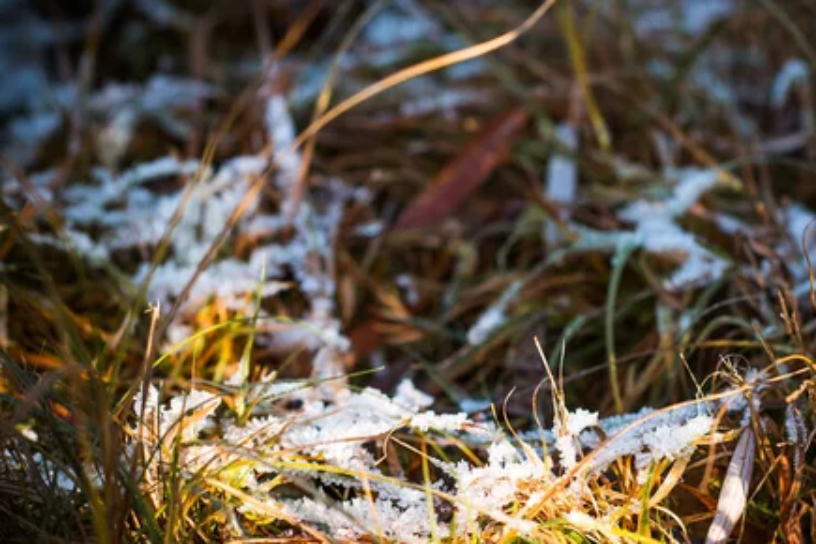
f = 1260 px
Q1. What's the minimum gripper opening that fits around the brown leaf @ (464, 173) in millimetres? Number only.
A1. 17

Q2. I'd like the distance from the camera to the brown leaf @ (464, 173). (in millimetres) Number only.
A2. 581

